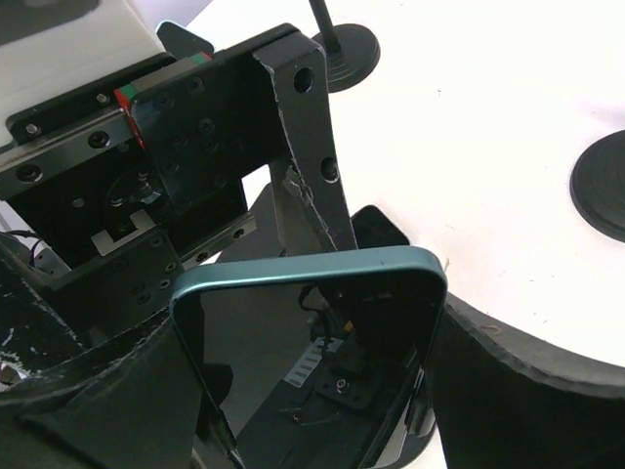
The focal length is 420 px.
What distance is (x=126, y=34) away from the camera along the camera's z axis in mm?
126

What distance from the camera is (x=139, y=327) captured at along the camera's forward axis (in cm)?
10.5

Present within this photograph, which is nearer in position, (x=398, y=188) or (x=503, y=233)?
(x=503, y=233)

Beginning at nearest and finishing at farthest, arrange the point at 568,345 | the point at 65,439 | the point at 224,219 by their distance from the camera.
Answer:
the point at 65,439 → the point at 224,219 → the point at 568,345

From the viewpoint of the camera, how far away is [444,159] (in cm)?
43.6

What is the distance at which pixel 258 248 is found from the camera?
450 mm

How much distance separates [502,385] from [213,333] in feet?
0.23

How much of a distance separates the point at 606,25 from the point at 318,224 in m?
0.48

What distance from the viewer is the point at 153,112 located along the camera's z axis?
12.9cm

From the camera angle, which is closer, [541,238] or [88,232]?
[88,232]

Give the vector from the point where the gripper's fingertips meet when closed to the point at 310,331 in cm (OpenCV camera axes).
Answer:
(-0.1, 0.8, -3.3)

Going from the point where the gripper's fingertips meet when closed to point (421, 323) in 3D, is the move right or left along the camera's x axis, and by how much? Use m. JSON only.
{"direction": "right", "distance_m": 0.030}

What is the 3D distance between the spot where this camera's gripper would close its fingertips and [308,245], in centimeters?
3.2

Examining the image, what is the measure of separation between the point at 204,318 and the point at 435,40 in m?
0.52

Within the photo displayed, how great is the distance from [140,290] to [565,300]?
1.064 feet

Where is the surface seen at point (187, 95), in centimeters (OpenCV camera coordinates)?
(-3.9, -4.3, 13.2)

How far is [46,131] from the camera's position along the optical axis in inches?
4.85

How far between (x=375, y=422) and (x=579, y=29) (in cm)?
51.5

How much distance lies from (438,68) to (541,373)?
49.3cm

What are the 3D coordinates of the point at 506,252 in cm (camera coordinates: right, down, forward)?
(17.1, 1.6, 37.0)

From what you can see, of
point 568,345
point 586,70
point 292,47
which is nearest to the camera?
point 292,47

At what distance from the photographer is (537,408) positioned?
6.7 centimetres

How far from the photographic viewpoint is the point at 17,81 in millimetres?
117

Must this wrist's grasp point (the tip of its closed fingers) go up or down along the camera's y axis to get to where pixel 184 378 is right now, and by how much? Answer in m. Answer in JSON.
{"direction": "down", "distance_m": 0.021}

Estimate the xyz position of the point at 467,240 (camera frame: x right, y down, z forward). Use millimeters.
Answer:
(143, 6, 387)

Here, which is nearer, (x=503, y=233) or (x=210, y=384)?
(x=210, y=384)

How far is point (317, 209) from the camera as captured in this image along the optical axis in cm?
15.5
